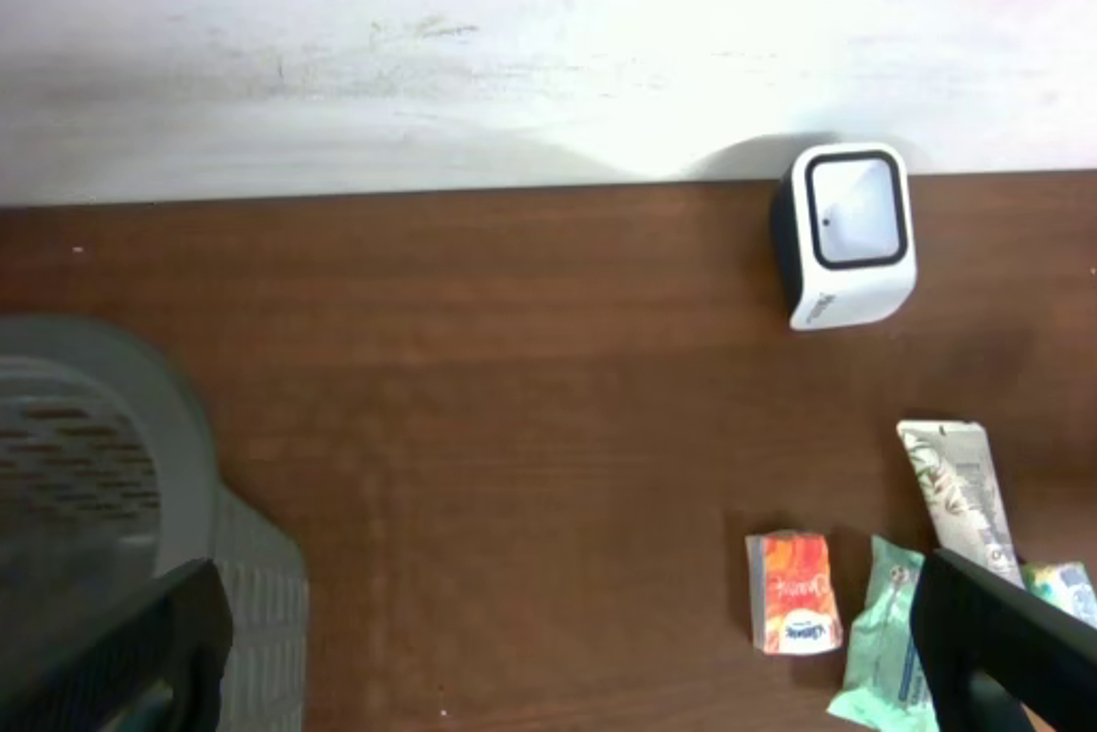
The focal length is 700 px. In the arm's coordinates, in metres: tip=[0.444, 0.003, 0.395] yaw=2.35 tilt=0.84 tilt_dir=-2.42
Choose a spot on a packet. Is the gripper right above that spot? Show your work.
Packet: at (795, 615)
Where the gripper would land: (532, 616)
Gap right in the picture: about 0.175 m
Gap up in the picture: about 0.002 m
Picture right, in the arm's axes = (cos(yaw), sin(yaw)) = (cos(2.35), sin(2.35)) = (-0.703, 0.711)
Picture up, in the arm's axes = (-sin(yaw), cos(yaw)) = (-0.711, -0.703)
Move = gap right * picture right + gap up * picture up = 0.175 * (-0.703, 0.711) + 0.002 * (-0.711, -0.703) = (-0.124, 0.123) m
Target = tip + move = (0.444, 0.003) + (-0.124, 0.123) = (0.320, 0.126) m
Distance to move = sqrt((-0.124)^2 + 0.123^2) = 0.175 m
Lined up (within 0.02 m)? 0.175 >= 0.02, so no
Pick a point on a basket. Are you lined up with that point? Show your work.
Basket: at (50, 430)
Where the gripper would land: (532, 616)
Gap right in the picture: about -0.199 m
Gap up in the picture: about 0.066 m
Picture right, in the arm's axes = (cos(yaw), sin(yaw)) = (cos(2.35), sin(2.35)) = (-0.703, 0.711)
Picture up, in the arm's axes = (-sin(yaw), cos(yaw)) = (-0.711, -0.703)
Move = gap right * picture right + gap up * picture up = -0.199 * (-0.703, 0.711) + 0.066 * (-0.711, -0.703) = (0.093, -0.188) m
Target = tip + move = (0.444, 0.003) + (0.093, -0.188) = (0.537, -0.185) m
Distance to move = sqrt(0.093^2 + (-0.188)^2) = 0.210 m
Lined up (within 0.02 m)? 0.210 >= 0.02, so no
